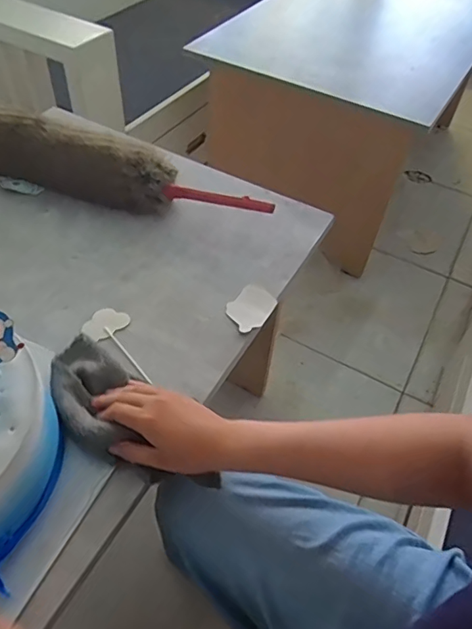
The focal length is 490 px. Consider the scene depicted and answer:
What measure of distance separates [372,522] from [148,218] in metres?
0.470

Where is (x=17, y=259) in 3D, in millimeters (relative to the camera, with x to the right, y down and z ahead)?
(-282, -71, 626)

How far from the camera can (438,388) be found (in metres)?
1.088

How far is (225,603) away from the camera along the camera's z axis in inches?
19.84

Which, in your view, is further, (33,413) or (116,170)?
(116,170)

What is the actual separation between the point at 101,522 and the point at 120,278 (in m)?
0.291

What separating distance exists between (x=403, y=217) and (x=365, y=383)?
23.42 inches

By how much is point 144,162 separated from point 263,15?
77.9 centimetres

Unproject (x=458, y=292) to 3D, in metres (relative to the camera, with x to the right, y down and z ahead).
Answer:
(0.586, -0.059, 1.319)

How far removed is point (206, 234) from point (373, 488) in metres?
0.395

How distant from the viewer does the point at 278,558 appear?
47.1 centimetres

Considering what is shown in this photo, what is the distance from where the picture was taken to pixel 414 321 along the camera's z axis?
4.171 feet

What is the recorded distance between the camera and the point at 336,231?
1.266 metres

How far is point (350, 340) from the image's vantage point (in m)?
1.206

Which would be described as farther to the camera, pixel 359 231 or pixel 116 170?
pixel 359 231

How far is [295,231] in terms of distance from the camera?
696mm

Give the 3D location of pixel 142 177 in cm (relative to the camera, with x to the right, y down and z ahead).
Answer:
(-12.8, -18.8, 66.2)

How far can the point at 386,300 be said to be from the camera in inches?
51.40

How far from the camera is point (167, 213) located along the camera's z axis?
27.36 inches

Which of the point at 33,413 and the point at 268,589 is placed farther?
the point at 268,589

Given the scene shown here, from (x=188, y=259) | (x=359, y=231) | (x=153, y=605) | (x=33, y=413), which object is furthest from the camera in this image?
(x=359, y=231)

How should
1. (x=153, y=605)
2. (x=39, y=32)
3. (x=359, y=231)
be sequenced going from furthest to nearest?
(x=359, y=231), (x=39, y=32), (x=153, y=605)

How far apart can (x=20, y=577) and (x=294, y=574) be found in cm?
24.0
